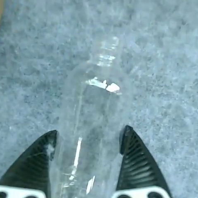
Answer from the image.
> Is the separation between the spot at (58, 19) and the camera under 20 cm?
yes
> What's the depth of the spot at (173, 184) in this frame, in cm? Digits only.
15.0
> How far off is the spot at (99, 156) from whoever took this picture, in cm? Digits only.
13.3
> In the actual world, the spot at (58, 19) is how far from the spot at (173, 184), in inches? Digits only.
5.9
